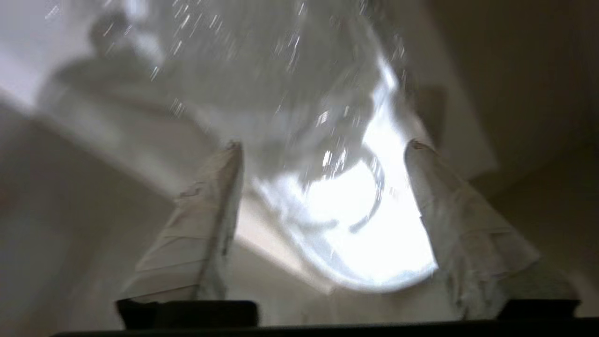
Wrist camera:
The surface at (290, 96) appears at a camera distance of 19.3 centimetres.
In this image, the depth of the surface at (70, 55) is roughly 17.1 centimetres.
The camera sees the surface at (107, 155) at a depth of 21.2 centimetres.
